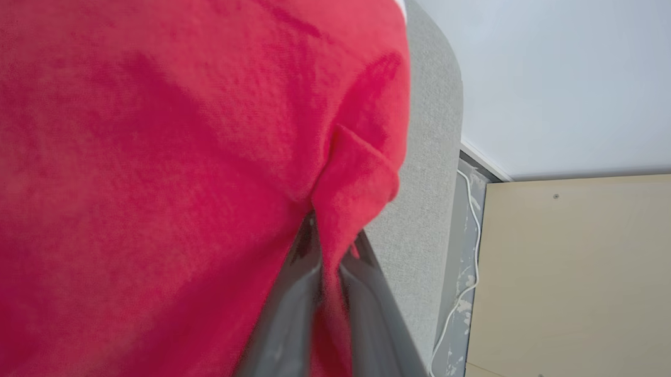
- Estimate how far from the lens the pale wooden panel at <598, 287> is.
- Maybe 72.0 centimeters.
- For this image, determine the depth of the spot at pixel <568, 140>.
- Somewhere near 65.2 centimeters.
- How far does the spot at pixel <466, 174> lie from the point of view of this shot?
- Estimated at 91.1 centimeters.
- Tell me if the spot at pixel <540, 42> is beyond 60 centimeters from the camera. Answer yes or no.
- no
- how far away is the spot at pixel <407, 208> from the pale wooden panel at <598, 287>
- Straight line: 76.6 centimeters.
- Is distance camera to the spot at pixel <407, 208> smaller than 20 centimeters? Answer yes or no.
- no
